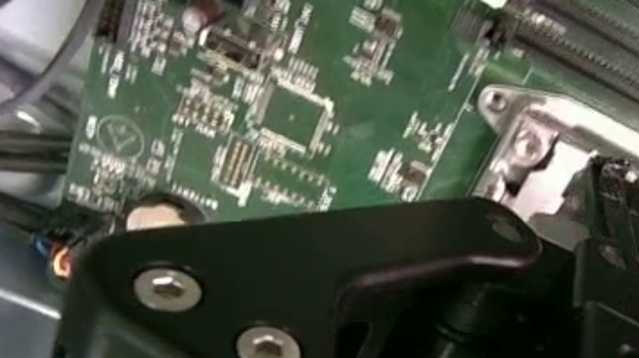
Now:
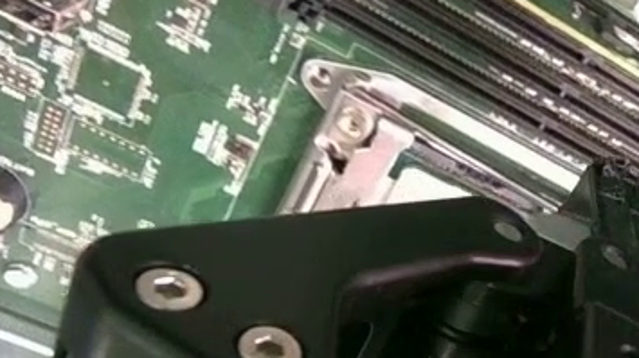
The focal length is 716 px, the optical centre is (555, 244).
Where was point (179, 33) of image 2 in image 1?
[363, 66]
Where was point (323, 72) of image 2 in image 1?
[497, 98]
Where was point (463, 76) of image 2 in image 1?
[636, 95]
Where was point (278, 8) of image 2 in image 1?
[476, 37]
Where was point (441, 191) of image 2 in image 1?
hidden
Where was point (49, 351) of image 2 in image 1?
out of view
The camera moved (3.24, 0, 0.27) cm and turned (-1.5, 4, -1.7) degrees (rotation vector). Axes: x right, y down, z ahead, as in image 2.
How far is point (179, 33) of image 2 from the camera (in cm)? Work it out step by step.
Same point in image 1: (363, 66)
Lens distortion: small
Corrected for the turn = (363, 66) rotated by (1.5, -4, 1.7) degrees = (313, 35)
Disparity in x = 313 - 179 = 134 px
Pixels from centre = 313 - 555 = -242 px
Depth = (focal length · move right - pixels from centre · move ahead) / disparity = (716 · 3.24 - (-242) · 0.27) / 134 = (2319.84 - (-65.34)) / 134 = 2385.18 / 134 = 17.8 cm
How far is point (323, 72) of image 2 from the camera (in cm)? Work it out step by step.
Same point in image 1: (497, 98)
Lens distortion: small
Corrected for the turn = (497, 98) rotated by (1.5, -4, 1.7) degrees = (451, 75)
Disparity in x = 451 - 323 = 128 px
Pixels from centre = 451 - 555 = -104 px
Depth = (focal length · move right - pixels from centre · move ahead) / disparity = (716 · 3.24 - (-104) · 0.27) / 128 = (2319.84 - (-28.08)) / 128 = 2347.92 / 128 = 18.3 cm
